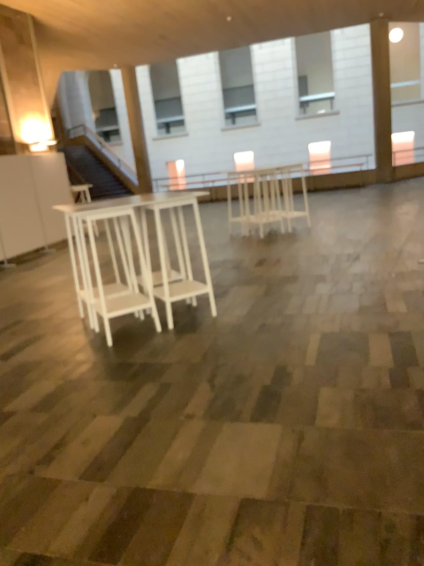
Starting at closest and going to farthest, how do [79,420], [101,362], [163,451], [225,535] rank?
[225,535] → [163,451] → [79,420] → [101,362]

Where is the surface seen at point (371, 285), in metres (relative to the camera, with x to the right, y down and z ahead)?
(1.59, 0.08, 4.74)

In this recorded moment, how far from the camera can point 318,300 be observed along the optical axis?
14.9ft

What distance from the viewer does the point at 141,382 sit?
3346 mm

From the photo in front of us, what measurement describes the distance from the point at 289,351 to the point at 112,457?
1.56 meters

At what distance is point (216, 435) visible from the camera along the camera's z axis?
260 centimetres

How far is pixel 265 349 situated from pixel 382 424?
4.11ft

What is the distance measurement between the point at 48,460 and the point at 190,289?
2291 mm

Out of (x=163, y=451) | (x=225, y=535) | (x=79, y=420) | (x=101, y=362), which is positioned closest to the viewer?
(x=225, y=535)

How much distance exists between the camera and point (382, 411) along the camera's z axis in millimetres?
2627

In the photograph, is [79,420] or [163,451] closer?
[163,451]

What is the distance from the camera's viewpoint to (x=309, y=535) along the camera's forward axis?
186 centimetres

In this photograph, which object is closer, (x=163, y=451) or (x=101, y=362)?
(x=163, y=451)

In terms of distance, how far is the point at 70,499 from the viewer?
2.23 metres

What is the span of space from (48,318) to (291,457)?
3390 millimetres

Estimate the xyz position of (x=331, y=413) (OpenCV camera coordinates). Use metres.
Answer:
(0.67, 0.76, 2.67)

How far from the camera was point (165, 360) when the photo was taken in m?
3.68

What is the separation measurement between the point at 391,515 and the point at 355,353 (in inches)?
60.5

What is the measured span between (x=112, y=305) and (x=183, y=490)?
250 centimetres

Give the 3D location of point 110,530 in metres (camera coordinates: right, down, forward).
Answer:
(-0.42, 1.07, 2.01)

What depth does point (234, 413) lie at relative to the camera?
2807 millimetres

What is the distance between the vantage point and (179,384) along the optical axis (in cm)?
325
